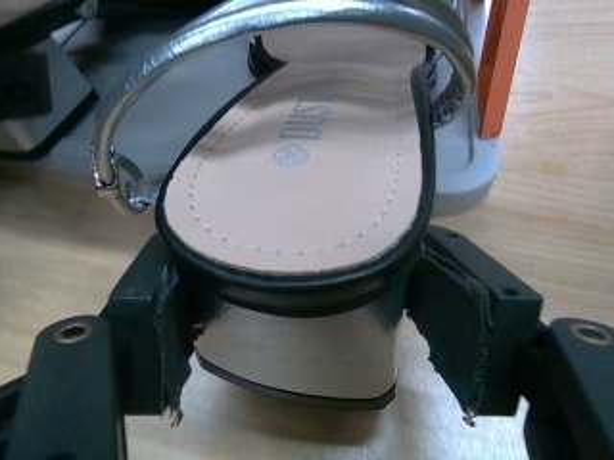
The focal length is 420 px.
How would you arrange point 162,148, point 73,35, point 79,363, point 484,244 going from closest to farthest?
point 79,363 < point 484,244 < point 162,148 < point 73,35

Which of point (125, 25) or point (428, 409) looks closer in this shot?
point (428, 409)

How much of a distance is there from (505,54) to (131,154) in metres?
0.149

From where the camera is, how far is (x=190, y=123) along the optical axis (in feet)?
0.601

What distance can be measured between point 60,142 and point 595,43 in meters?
0.262

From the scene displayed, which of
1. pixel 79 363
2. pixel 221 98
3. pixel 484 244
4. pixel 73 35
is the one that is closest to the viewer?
pixel 79 363

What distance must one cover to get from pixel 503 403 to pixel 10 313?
0.153 meters

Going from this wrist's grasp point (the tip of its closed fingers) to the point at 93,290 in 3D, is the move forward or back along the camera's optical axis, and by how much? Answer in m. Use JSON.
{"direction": "forward", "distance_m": 0.031}

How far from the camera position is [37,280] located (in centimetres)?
14.6

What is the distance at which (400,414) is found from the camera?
11.8 centimetres

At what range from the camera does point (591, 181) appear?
6.53 inches

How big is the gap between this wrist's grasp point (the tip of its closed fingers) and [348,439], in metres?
0.050

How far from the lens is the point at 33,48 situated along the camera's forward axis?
0.158 metres

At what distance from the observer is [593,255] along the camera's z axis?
5.76 inches

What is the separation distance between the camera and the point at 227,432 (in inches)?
4.53

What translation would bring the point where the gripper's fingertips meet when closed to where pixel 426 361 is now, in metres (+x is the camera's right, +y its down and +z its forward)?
(0.037, 0.030, 0.013)

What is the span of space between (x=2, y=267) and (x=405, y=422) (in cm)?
15.4

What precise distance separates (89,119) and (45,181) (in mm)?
35

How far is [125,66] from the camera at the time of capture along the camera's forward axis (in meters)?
0.215

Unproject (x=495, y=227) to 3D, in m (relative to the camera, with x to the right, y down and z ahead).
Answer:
(0.066, -0.001, 0.154)

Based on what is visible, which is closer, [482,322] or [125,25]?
[482,322]

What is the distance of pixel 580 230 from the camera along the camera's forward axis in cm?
15.2

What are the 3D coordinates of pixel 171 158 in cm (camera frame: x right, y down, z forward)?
(-5.6, -3.0, 16.7)

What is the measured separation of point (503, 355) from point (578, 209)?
0.113 meters

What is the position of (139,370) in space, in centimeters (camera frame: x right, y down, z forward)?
(-2.7, 2.3, 6.5)

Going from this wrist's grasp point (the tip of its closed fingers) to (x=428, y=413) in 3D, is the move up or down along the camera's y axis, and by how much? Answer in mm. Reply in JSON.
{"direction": "down", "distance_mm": 42}

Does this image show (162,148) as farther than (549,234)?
Yes
